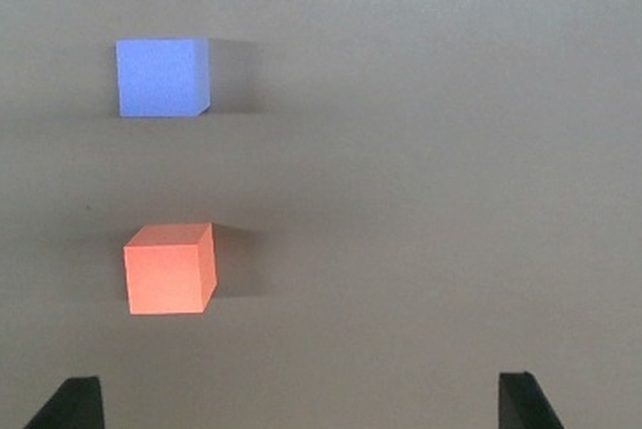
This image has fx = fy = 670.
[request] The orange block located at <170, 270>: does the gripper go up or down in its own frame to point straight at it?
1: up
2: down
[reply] 2
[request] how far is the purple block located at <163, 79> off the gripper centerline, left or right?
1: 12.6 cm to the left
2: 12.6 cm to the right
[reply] 1
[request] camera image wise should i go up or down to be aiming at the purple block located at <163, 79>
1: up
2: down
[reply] 1
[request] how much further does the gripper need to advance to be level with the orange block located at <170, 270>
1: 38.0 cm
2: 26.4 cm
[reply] 1
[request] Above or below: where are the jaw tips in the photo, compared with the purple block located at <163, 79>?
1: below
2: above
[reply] 1
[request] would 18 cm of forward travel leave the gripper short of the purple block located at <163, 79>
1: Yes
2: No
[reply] 1
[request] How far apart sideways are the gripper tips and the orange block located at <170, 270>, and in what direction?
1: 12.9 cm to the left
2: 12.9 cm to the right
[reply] 1
